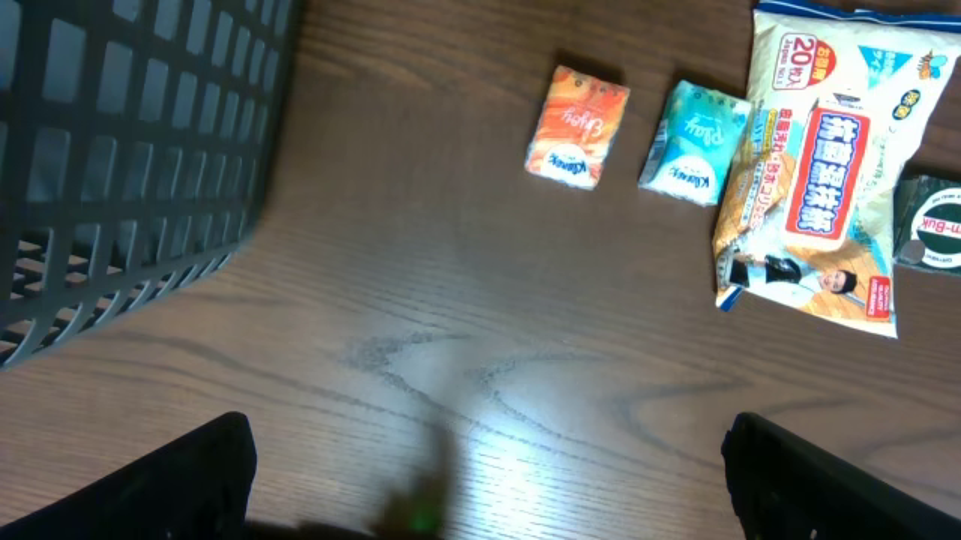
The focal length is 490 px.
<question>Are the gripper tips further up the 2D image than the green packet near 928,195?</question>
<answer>No.</answer>
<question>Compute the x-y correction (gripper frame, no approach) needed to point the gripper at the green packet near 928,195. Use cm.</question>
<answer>Aligning the claw with the green packet near 928,195 in the end effector's frame takes 30.7 centimetres right and 2.8 centimetres down.</answer>
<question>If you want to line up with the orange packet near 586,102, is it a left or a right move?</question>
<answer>Hmm, right.</answer>
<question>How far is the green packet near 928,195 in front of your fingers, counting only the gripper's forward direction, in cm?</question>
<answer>The green packet near 928,195 is 25.3 centimetres ahead.</answer>
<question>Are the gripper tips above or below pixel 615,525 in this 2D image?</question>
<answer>The gripper tips appear above pixel 615,525 in the 2D image.</answer>
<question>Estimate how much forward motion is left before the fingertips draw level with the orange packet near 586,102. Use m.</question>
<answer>0.274 metres ahead.</answer>
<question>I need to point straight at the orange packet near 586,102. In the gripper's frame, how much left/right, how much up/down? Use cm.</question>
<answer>It's 6.9 centimetres right and 3.0 centimetres up in the gripper's frame.</answer>
